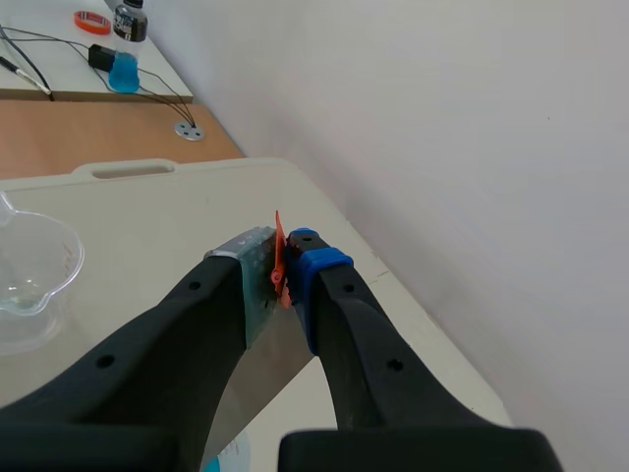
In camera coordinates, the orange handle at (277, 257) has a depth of 0.13 m.
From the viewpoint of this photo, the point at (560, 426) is 0.58 m away.
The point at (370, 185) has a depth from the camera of 0.74 m.
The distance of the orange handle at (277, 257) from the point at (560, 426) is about 0.65 m.
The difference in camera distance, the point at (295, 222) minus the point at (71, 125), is -0.24 m.
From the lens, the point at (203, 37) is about 1.00 m away.
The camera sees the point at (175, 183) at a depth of 0.50 m.
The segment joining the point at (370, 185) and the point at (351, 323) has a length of 0.68 m.
